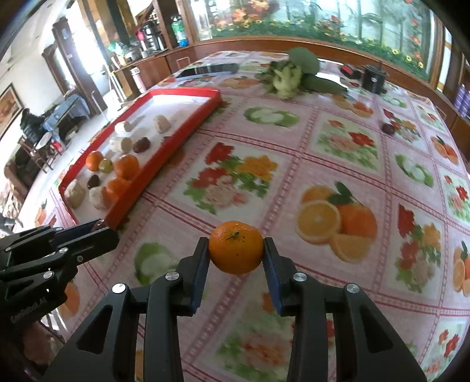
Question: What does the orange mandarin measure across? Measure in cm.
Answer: 3.4 centimetres

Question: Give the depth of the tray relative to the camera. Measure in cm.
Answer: 21.3 centimetres

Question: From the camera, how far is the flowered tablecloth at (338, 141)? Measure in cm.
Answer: 20.1 centimetres

